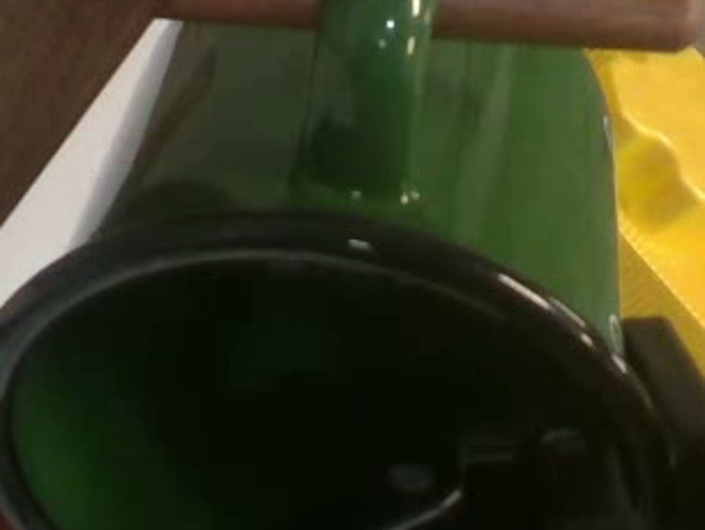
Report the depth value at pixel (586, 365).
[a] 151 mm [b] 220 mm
a
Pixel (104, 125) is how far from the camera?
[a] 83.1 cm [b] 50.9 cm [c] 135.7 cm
b
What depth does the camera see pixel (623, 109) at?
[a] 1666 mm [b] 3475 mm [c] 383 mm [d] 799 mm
d
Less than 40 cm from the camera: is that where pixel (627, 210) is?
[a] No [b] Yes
a
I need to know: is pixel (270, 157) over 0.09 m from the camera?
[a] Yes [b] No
a
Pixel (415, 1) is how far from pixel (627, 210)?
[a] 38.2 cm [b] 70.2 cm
b
